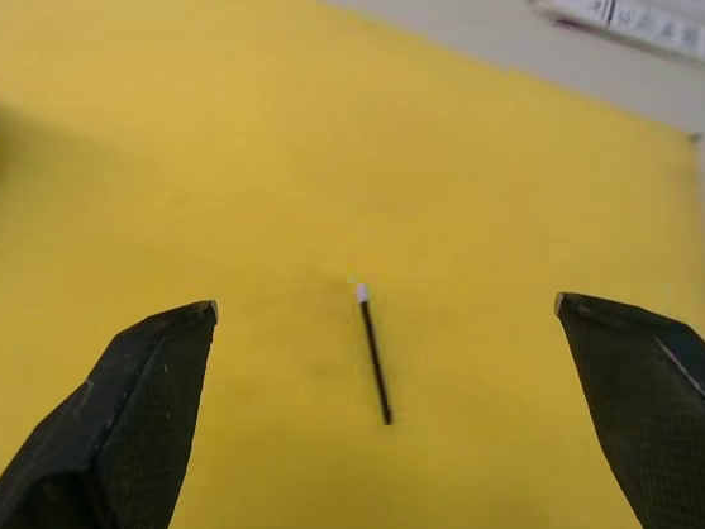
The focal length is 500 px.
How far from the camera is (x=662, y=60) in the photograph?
1.416ft

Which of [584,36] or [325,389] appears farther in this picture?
[584,36]

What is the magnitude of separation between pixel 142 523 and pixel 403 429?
0.337 ft

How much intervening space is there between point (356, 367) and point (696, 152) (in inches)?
12.22

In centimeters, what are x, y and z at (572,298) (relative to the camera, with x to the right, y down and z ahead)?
(4.4, 0.7, 9.8)

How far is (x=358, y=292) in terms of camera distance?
188 mm

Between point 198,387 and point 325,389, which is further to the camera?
point 325,389

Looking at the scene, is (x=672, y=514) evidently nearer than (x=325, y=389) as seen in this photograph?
Yes

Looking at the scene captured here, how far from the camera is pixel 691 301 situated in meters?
0.218

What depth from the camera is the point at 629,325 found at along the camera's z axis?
0.078m

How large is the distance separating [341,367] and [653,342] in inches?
4.31

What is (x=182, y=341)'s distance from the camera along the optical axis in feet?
0.272

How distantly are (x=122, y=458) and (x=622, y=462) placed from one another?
76 millimetres

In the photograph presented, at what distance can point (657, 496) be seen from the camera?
71mm

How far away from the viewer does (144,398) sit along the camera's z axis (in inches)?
2.64

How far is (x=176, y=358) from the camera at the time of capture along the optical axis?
0.079 metres

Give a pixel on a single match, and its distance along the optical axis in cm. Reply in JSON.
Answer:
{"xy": [375, 356], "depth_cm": 17.3}

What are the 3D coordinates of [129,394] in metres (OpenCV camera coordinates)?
(-0.029, 0.017, 0.064)
